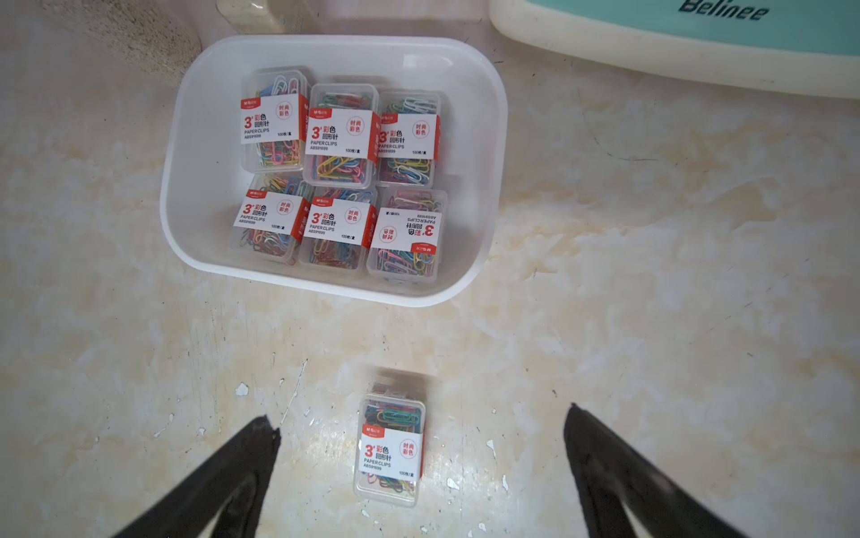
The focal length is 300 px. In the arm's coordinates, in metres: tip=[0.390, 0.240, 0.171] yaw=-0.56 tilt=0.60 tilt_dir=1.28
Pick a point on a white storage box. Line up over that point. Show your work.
White storage box: at (195, 186)
Spot straight below the gripper: (457, 350)
Gap right in the image ≈ -0.210 m
Gap up in the image ≈ 0.123 m
Image right, in the arm's axes = (cos(yaw), sin(yaw)) = (cos(-0.56), sin(-0.56)) = (0.847, -0.531)
Image up, in the arm's axes = (-sin(yaw), cos(yaw)) = (0.531, 0.847)
Move = gap right × image right + gap up × image up = -0.210 × (0.847, -0.531) + 0.123 × (0.531, 0.847) = (-0.113, 0.216) m
New position = tip + move = (0.390, 0.240) + (-0.113, 0.216) = (0.277, 0.456) m
Distance to move = √((-0.113)² + 0.216²) = 0.244 m
Lined up before the move (within 0.02 m)? 0.244 ≥ 0.02, so no
